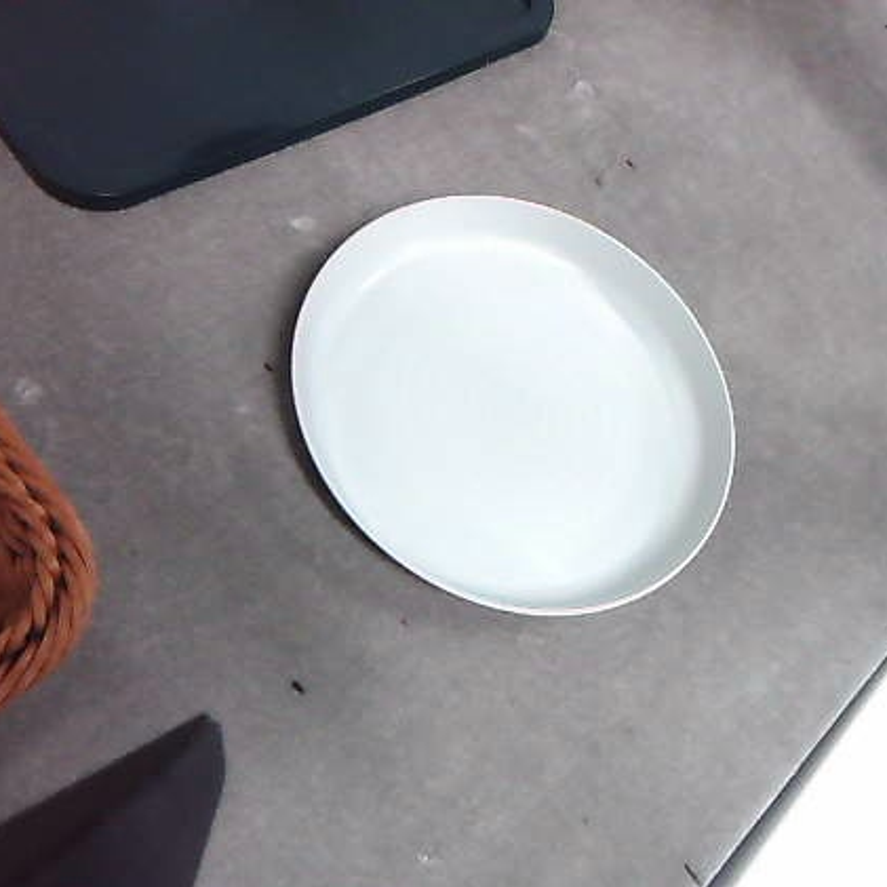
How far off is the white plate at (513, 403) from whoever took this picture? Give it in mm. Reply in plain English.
The camera sees the white plate at (513, 403) at a depth of 399 mm.
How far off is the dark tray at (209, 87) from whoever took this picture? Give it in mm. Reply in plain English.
The camera sees the dark tray at (209, 87) at a depth of 396 mm.
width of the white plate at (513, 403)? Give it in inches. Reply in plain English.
For the white plate at (513, 403), the width is 7.4 in.
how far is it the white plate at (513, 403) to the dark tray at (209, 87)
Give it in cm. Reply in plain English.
The vector from the white plate at (513, 403) to the dark tray at (209, 87) has a length of 17.9 cm.
